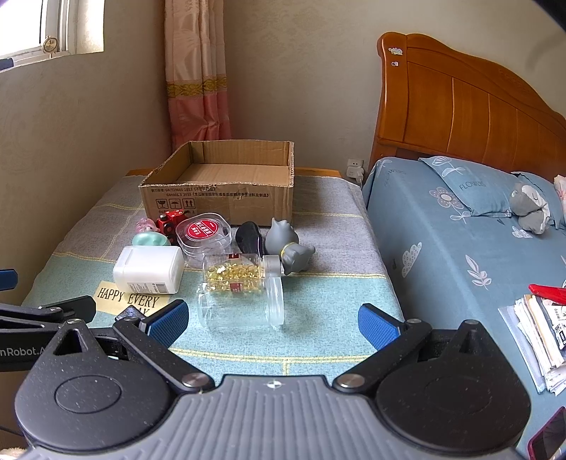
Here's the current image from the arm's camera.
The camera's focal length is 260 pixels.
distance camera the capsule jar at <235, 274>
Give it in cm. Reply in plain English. The distance from the camera to the capsule jar at <235, 274> is 31.0 cm.
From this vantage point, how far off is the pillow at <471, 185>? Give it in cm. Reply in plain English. In this image, the depth of the pillow at <471, 185> is roughly 76.4 cm.
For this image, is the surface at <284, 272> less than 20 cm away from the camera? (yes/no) No.
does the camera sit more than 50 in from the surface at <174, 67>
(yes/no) No.
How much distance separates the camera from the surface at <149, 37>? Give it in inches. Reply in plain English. The distance from the camera to the surface at <149, 37> is 24.7 in.
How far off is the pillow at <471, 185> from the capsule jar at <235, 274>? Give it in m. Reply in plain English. The distance of the capsule jar at <235, 274> from the pillow at <471, 185> is about 0.937 m.
